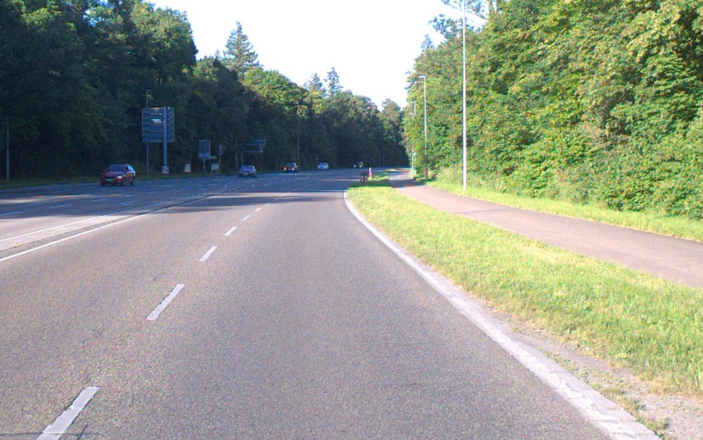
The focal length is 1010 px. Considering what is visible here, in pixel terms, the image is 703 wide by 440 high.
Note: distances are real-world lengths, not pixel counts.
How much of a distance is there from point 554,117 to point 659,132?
42.5 feet

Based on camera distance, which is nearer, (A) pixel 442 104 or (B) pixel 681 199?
(B) pixel 681 199

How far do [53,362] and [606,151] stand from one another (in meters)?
27.3

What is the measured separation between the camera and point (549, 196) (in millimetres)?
37097

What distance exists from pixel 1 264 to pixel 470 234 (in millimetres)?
11062

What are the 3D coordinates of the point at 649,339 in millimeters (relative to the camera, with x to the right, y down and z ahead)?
(2605, 993, 9017)

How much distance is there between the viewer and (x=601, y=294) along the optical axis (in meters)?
12.1

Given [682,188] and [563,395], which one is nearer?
[563,395]

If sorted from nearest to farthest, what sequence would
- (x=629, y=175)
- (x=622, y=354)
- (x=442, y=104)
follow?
1. (x=622, y=354)
2. (x=629, y=175)
3. (x=442, y=104)

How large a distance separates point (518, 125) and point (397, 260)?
30506 mm

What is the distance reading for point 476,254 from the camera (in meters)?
17.5

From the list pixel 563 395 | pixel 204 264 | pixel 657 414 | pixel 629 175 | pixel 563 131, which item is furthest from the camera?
pixel 563 131

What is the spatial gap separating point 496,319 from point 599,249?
8982 mm

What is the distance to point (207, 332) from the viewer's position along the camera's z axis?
9166 millimetres

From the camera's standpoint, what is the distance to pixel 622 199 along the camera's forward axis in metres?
27.6

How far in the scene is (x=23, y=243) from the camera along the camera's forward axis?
19.1 metres

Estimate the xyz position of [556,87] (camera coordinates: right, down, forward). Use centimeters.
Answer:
(810, -502, 3997)

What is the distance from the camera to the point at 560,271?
14.8 metres

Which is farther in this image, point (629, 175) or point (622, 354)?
point (629, 175)

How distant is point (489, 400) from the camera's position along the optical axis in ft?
22.5

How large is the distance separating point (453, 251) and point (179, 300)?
25.9 feet

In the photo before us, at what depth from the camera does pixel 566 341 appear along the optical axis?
9134mm

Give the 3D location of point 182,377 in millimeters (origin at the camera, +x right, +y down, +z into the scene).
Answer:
(-1186, 1056, 7111)
